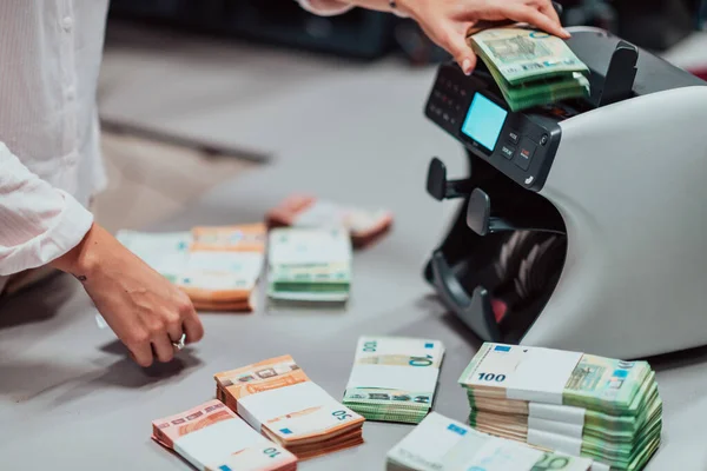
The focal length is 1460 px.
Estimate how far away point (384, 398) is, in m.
1.209
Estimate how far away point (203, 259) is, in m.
1.437
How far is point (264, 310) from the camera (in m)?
1.392
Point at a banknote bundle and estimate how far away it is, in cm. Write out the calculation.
Pixel: (289, 408)
Edge pixels: (217, 373), (361, 443)
Size in pixels = √((361 - 217)² + (443 - 373)²) = 160 px
Physical size ≈ 13.0 cm
Distance = focal length · physical size / size in pixels = 1460 · 13.0 / 160 = 118.6 cm
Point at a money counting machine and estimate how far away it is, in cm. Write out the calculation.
Pixel: (577, 209)
Edge pixels: (575, 350), (582, 27)
Size in pixels = √((582 - 575)² + (350 - 27)²) = 323 px
Physical size ≈ 27.2 cm
Distance = focal length · physical size / size in pixels = 1460 · 27.2 / 323 = 122.9 cm
